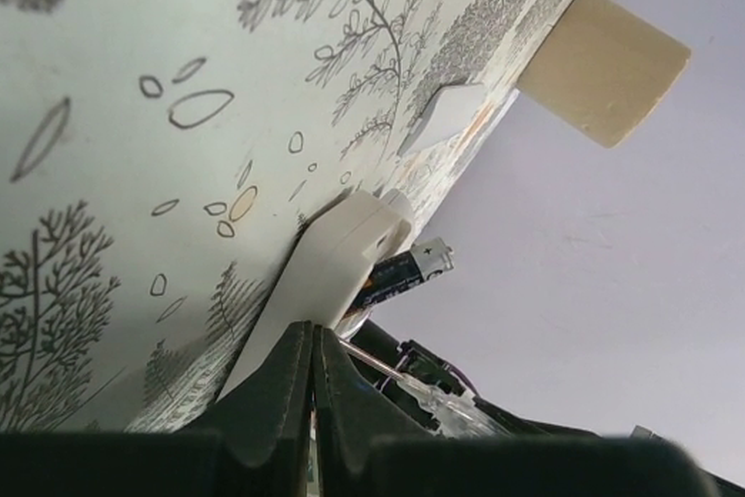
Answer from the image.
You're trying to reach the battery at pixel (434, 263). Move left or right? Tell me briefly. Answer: Right, I think.
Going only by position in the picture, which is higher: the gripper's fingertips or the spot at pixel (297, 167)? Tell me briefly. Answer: In the picture, the spot at pixel (297, 167) appears higher than the gripper's fingertips.
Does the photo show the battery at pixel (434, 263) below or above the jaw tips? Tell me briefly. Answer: In the photo, the battery at pixel (434, 263) is above the jaw tips.
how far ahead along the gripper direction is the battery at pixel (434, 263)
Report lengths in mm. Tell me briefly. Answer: The battery at pixel (434, 263) is 38 mm ahead.
